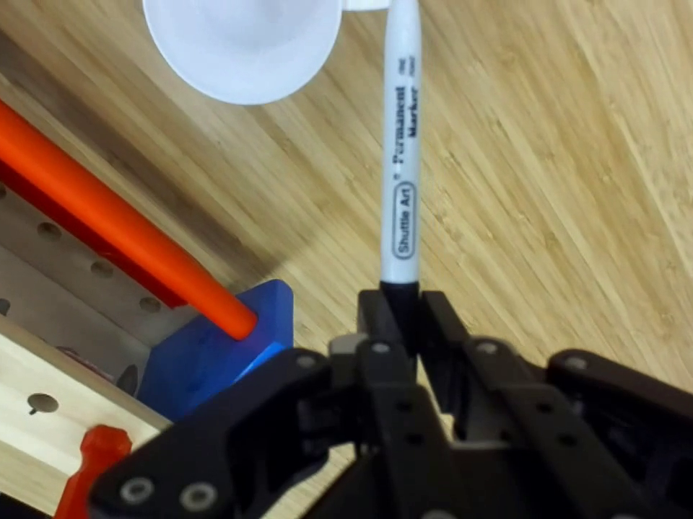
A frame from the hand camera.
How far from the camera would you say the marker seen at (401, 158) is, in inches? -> About 6.1 inches
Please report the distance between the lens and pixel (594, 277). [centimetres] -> About 39.0 centimetres
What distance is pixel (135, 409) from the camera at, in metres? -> About 0.265 metres
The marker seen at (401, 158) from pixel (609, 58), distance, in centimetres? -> About 20.8 centimetres
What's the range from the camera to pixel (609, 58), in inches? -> About 11.8 inches
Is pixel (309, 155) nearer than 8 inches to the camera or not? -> No
